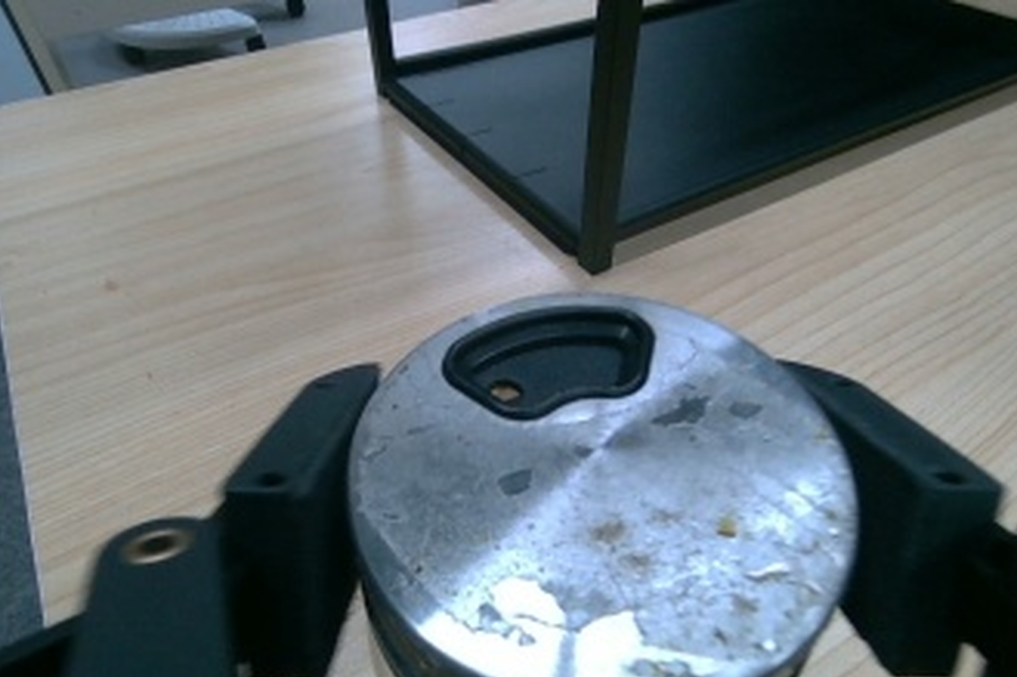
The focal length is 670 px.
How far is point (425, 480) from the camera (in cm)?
7.6
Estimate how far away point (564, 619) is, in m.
0.063
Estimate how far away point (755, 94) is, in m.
0.436
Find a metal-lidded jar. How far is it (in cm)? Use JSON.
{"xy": [601, 483], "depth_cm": 7.5}
